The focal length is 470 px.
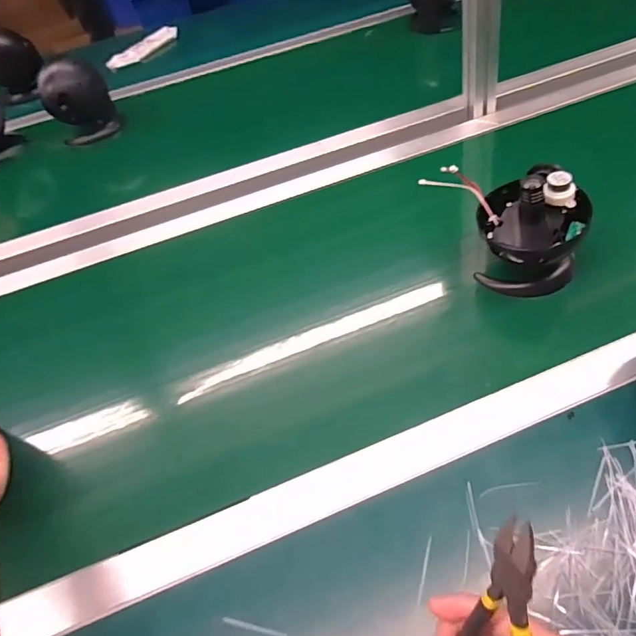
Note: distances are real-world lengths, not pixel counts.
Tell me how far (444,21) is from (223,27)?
0.75 m

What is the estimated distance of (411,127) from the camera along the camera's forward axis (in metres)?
0.81

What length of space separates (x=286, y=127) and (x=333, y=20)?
50.4 centimetres

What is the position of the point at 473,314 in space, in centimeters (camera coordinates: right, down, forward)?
(34.5, -1.1, 99.0)

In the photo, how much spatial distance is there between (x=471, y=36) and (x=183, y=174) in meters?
0.74

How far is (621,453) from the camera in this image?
1.230 feet

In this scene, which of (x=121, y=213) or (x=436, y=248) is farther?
(x=436, y=248)

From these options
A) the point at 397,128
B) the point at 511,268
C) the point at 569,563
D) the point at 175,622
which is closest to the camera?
the point at 569,563

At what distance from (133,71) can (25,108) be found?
0.855 ft

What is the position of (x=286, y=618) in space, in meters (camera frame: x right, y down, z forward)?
(-0.019, 0.225, 0.379)

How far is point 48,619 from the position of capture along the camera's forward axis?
1.479ft

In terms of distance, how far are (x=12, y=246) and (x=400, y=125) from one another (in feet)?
2.12

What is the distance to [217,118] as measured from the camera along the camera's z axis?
1.13 m

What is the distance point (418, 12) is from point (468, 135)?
0.39 meters

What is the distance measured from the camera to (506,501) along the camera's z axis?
1.255 feet

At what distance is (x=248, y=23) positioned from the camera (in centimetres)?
141.3

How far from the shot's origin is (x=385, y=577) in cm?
37.2

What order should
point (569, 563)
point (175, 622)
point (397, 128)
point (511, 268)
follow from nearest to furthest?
point (569, 563), point (175, 622), point (511, 268), point (397, 128)

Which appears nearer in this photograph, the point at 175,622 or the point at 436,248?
the point at 175,622

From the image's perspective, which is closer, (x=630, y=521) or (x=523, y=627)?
(x=523, y=627)

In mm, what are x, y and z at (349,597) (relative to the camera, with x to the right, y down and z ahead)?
(28, 210, 372)

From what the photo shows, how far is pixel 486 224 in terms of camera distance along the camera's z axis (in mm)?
489

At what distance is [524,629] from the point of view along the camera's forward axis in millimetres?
219
